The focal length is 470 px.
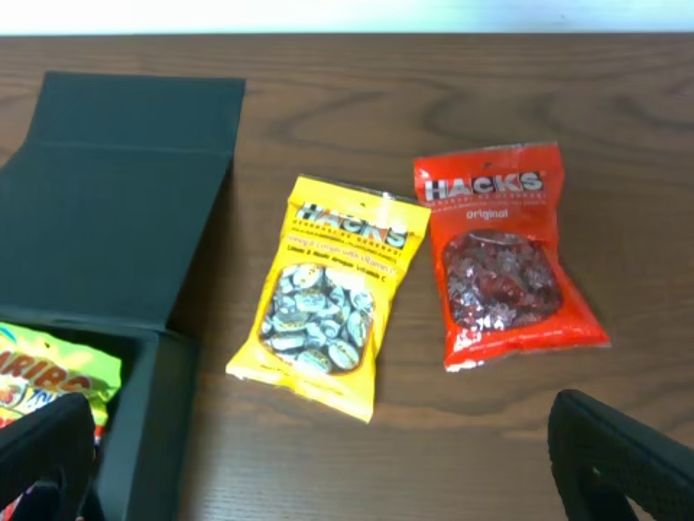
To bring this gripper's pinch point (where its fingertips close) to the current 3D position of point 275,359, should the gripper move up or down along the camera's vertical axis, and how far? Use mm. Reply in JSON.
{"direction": "down", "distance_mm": 38}

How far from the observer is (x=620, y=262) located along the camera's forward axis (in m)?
0.383

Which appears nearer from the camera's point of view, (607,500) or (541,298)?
(607,500)

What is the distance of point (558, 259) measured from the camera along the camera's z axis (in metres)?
0.384

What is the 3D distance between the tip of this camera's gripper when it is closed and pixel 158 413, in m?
0.246

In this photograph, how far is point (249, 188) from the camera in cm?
40.3

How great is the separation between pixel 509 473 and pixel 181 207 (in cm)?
31.5

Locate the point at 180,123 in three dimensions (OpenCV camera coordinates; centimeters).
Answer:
(-15.3, -12.5, 41.7)

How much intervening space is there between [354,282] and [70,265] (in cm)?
20.6

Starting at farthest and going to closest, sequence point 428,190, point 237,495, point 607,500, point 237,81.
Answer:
point 237,81, point 428,190, point 237,495, point 607,500

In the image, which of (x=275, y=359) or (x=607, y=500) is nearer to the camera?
(x=607, y=500)

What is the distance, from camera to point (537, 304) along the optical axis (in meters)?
0.344

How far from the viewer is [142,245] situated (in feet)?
1.093

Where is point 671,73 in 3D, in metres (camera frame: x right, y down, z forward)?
(0.283, -0.164, 0.427)

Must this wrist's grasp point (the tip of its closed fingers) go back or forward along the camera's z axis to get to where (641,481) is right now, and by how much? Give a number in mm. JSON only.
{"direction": "back", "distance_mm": 22}

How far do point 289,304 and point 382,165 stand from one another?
0.484 feet

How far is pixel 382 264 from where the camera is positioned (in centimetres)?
36.0

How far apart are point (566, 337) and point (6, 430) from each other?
0.340 m

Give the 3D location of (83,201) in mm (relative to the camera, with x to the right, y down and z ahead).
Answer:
(-212, -47, 361)

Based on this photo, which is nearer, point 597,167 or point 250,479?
point 250,479

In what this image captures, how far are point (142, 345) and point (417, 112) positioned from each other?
1.003ft

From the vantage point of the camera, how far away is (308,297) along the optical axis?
13.89 inches

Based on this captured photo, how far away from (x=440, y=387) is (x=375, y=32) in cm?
32.4

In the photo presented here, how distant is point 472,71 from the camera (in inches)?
16.93

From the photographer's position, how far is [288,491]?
1.119 ft

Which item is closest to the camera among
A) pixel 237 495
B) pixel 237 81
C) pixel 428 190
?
pixel 237 495

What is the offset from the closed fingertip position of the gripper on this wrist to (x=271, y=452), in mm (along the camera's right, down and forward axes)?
(-50, 109, 253)
